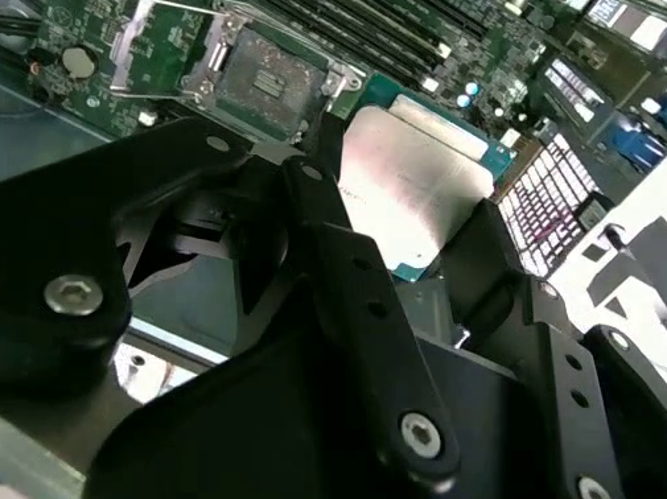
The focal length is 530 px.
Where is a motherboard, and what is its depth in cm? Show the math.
Position in the image: (252, 16)
Opposite edges: (44, 21), (572, 21)
Apparent size = 572 - 44 = 528 px
True size ≈ 32.9 cm
Distance from the camera = focal length × true size / apparent size = 530 × 32.9 / 528 = 33.0 cm
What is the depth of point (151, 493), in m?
0.052
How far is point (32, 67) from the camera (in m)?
0.326
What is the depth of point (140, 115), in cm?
33.9
